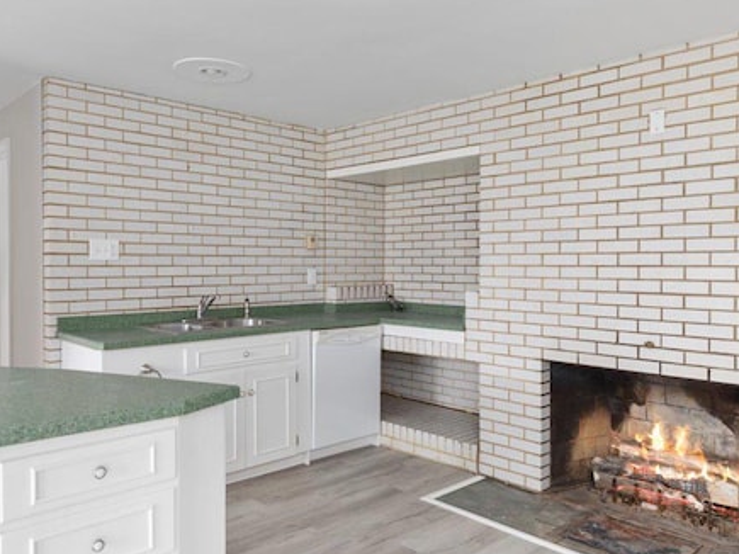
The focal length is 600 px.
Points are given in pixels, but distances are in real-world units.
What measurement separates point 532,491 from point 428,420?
1.09 meters

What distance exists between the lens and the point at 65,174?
3.47m

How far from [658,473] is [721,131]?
1.92 m

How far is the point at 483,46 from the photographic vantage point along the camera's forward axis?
2999 millimetres

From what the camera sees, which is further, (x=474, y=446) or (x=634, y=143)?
(x=474, y=446)

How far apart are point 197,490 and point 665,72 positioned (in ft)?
9.49

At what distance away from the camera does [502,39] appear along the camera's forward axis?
2912 millimetres

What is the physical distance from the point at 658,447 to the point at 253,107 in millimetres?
3352

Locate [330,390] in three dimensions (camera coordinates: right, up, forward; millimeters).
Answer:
(-266, -767, 4062)

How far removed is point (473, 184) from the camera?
4584mm

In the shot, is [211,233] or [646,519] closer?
[646,519]

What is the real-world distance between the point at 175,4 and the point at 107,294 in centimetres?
189

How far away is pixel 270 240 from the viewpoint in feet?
14.7

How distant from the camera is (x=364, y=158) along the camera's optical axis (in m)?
4.57

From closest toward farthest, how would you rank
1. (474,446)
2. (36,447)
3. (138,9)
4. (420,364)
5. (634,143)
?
(36,447), (138,9), (634,143), (474,446), (420,364)

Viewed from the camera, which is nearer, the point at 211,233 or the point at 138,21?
the point at 138,21

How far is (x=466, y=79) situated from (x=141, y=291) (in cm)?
240

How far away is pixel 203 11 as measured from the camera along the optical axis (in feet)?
8.37

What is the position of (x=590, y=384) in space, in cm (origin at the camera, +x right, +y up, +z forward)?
(136, -67, 372)

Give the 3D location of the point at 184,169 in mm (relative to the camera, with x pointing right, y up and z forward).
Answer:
(-1246, 726, 3991)

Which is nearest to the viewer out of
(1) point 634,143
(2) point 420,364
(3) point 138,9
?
(3) point 138,9

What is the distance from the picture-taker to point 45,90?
3.45 meters

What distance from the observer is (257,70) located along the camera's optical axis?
3327 mm
